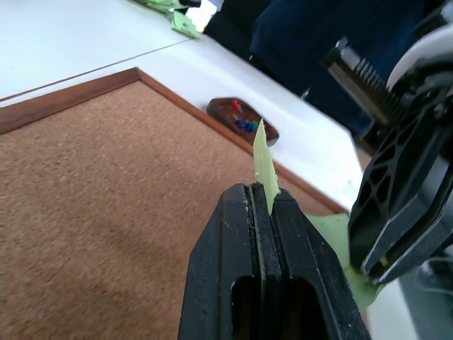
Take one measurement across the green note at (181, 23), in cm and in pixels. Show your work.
True size ≈ 5.7 cm
Endpoints: (173, 19), (197, 31)
Apparent size = √((197 − 173)² + (31 − 19)²) = 27 px
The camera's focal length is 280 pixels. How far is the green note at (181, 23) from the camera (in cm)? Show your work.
Distance = focal length × true size / apparent size = 280 × 5.7 / 27 = 59.1 cm
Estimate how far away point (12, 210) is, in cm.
14.0
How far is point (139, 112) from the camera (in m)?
0.263
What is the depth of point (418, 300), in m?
0.291
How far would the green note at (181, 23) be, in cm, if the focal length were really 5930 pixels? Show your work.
Distance = focal length × true size / apparent size = 5930 × 5.7 / 27 = 1251.9 cm
